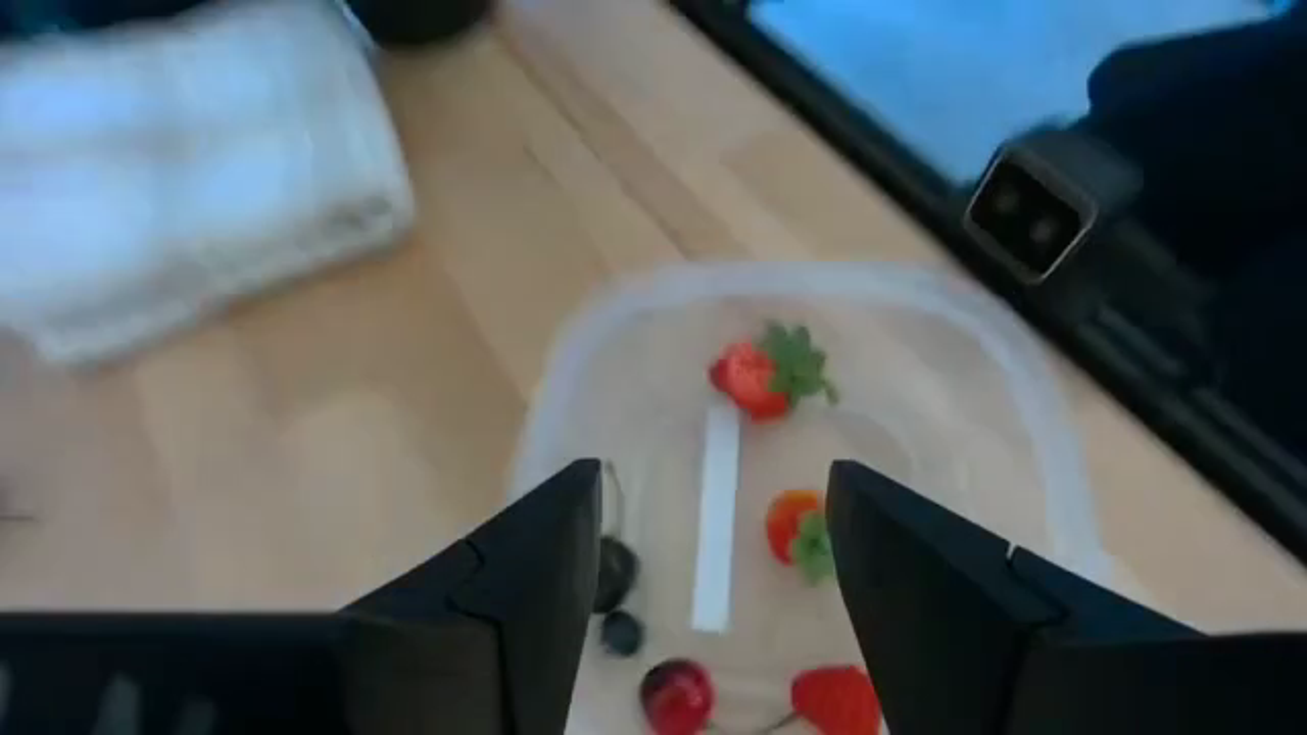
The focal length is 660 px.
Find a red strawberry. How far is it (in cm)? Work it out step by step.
Pixel: (754, 378)
Opposite edges: (719, 388), (824, 354)
Apparent size = √((824 − 719)² + (388 − 354)²) = 110 px
Actual size ≈ 4.2 cm
Distance = focal length × actual size / apparent size = 660 × 4.2 / 110 = 25.2 cm
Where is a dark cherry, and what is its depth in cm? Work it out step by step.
Pixel: (674, 691)
Opposite edges: (642, 697), (713, 697)
Apparent size = 713 − 642 = 71 px
Actual size ≈ 2.2 cm
Distance = focal length × actual size / apparent size = 660 × 2.2 / 71 = 20.5 cm
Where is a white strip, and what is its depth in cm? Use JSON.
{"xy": [713, 509], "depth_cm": 23.7}
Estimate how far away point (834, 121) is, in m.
0.32
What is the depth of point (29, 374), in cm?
29.7
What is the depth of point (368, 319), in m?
0.29
